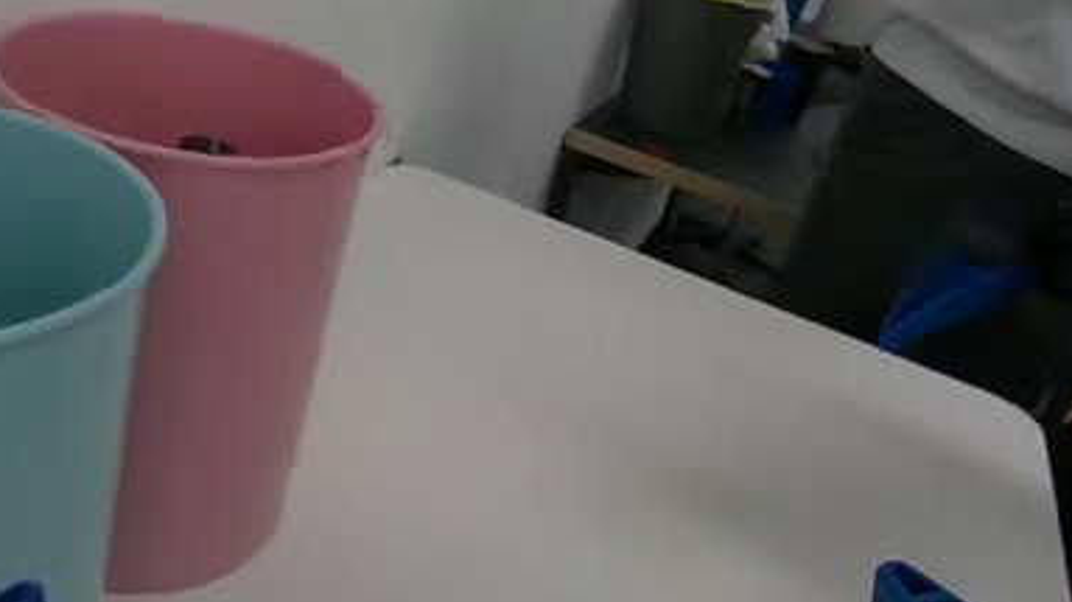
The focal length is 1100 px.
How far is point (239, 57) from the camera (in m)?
0.536
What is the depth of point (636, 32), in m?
1.686
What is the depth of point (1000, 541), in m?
0.709
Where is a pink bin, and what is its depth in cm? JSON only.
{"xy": [236, 323], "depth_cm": 44.2}
